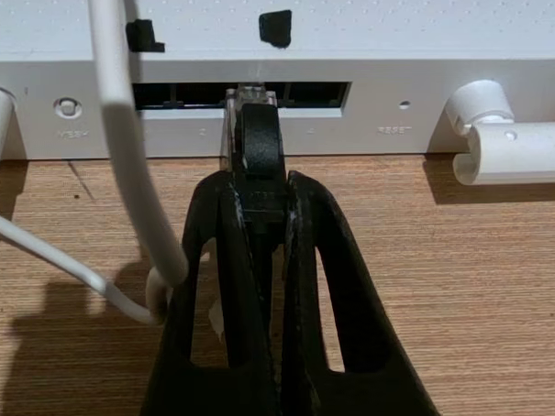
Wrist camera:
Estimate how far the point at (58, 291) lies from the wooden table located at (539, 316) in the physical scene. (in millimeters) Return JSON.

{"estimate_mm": 109}

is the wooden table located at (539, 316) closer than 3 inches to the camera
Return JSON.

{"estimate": false}

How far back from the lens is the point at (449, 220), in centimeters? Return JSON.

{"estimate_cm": 16}

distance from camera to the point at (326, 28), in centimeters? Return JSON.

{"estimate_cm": 14}

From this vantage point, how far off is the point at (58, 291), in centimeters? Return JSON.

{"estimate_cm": 13}

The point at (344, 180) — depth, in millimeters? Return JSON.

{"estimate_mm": 161}

